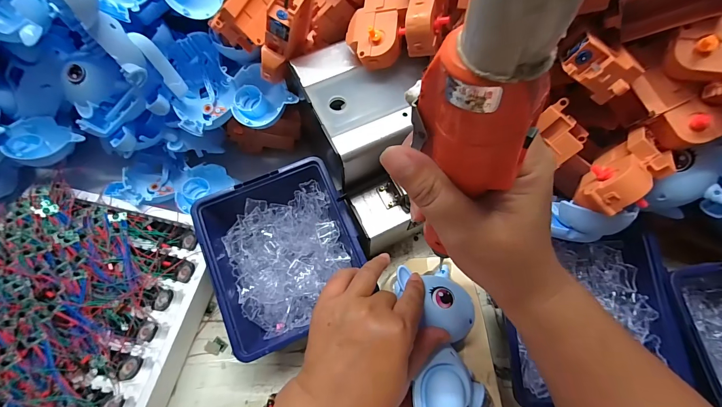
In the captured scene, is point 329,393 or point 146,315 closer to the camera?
point 329,393

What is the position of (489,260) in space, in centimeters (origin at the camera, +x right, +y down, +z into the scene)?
(6.4, 2.9, 15.8)

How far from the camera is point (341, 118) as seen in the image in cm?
28.2

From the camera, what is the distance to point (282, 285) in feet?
1.10

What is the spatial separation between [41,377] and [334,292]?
0.939 feet

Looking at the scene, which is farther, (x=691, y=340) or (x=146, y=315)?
(x=146, y=315)

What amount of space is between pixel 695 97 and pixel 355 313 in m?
0.30

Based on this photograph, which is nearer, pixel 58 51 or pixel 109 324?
pixel 109 324

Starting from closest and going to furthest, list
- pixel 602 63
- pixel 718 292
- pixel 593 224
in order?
pixel 602 63, pixel 593 224, pixel 718 292

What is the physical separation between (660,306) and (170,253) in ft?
1.58

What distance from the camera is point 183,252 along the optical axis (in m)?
0.35

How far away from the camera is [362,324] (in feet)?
0.71

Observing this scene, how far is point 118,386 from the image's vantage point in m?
0.30

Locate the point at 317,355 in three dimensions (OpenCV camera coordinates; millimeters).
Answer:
(-30, 104, 218)

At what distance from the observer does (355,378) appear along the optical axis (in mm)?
205

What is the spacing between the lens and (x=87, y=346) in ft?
1.00

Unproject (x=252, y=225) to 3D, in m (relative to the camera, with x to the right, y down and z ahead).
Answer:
(-0.119, 0.024, 0.349)

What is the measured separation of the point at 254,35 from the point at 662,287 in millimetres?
438

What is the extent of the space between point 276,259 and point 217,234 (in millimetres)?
66

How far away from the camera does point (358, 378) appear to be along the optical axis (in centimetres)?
20.4

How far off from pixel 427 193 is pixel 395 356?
121 millimetres

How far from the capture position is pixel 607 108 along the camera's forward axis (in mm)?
277

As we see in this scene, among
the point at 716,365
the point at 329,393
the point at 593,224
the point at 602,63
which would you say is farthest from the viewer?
the point at 716,365
